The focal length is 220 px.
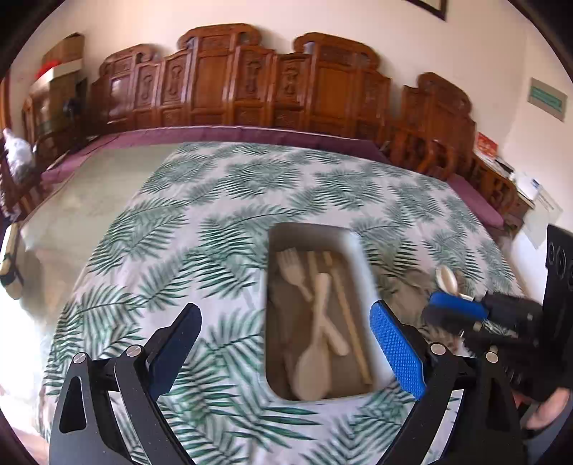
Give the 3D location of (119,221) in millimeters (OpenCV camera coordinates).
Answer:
(-306, -40, 317)

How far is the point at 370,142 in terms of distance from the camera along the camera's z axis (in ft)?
3.790

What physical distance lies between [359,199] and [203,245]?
33.2 cm

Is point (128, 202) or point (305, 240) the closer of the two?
point (305, 240)

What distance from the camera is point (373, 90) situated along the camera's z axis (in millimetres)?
998

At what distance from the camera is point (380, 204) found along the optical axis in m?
0.456

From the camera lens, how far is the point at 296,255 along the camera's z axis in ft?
0.959

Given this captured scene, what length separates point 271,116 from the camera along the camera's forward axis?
1100 mm

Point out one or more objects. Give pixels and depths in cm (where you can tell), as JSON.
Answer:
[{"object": "white spoon", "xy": [312, 368], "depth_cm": 20.3}, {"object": "pale fork", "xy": [292, 265], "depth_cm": 28.5}, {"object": "grey tray", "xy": [362, 261], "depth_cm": 25.9}, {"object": "bare glass tabletop", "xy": [90, 186]}]

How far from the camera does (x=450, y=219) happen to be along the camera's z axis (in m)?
0.476

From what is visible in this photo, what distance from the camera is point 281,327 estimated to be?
0.775 ft

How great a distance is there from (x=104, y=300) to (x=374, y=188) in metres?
0.587

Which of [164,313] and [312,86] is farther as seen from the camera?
[312,86]

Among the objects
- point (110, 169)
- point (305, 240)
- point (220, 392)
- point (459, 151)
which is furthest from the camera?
point (459, 151)

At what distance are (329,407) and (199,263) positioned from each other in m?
0.240

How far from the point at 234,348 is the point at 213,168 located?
410mm

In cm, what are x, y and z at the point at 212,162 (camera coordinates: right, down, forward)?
(-18.2, -20.0, 49.8)

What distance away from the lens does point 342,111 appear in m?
1.078
